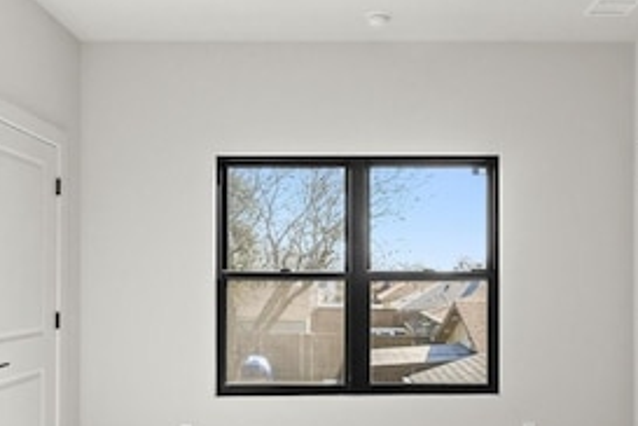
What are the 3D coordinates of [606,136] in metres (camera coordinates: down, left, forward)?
(-0.46, -1.77, 4.50)

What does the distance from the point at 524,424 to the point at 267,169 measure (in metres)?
2.23

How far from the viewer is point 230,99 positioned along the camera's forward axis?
15.2ft

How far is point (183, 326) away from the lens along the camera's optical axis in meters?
4.48

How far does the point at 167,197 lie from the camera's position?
456 centimetres

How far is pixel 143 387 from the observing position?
4.45 m

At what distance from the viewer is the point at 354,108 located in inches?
181

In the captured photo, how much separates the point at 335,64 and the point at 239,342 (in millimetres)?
1807

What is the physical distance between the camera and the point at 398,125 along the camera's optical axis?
15.0 feet

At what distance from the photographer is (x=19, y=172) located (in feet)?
12.4

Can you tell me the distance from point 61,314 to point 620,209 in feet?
11.0

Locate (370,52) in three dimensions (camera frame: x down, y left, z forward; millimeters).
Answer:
(-965, -324, 4614)

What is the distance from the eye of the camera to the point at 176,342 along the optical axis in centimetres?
447

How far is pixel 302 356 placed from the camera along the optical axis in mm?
4524

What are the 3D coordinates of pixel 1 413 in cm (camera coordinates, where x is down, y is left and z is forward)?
(95, 150, 350)

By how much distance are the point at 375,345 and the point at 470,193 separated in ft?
3.68

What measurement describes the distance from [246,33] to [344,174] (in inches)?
39.6

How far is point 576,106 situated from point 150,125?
260 cm
